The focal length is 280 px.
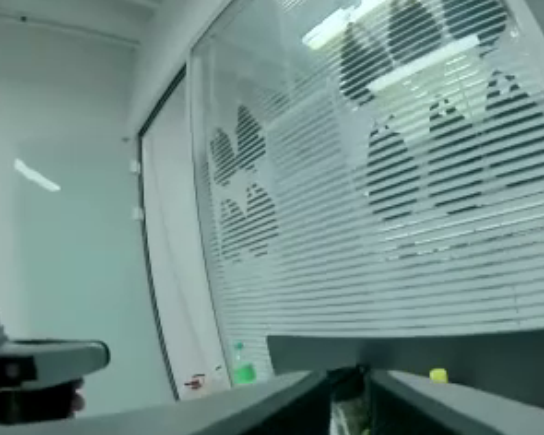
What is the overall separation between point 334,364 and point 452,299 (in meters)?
0.330

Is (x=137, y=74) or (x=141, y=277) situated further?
(x=137, y=74)

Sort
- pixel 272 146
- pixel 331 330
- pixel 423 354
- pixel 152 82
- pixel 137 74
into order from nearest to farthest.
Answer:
pixel 423 354
pixel 331 330
pixel 272 146
pixel 152 82
pixel 137 74

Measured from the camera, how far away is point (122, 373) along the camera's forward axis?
1.596m

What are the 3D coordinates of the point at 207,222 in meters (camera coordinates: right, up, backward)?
(-0.273, -0.019, -1.216)

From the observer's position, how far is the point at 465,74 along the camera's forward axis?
45.9 centimetres

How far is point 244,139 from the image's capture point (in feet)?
3.468

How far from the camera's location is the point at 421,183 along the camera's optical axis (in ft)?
1.782

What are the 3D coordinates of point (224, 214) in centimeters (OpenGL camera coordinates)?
(-19.5, 1.1, -116.6)

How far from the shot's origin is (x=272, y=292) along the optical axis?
0.923 metres

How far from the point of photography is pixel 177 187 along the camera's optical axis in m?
1.620

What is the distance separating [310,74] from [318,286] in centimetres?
63.8

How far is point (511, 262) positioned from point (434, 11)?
612 millimetres

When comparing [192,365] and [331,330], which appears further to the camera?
[192,365]

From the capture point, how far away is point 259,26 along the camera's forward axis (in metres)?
1.004

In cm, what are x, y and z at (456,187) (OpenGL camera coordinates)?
(37.0, 6.7, -47.9)

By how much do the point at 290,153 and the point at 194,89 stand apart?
29.56 inches

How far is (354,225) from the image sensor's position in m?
0.678

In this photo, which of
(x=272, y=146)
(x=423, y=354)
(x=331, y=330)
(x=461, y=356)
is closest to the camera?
(x=461, y=356)

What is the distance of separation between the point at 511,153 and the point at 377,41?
0.462 m

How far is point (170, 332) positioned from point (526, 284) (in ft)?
6.266

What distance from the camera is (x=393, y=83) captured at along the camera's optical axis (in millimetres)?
598

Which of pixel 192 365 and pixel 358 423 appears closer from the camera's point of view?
pixel 358 423
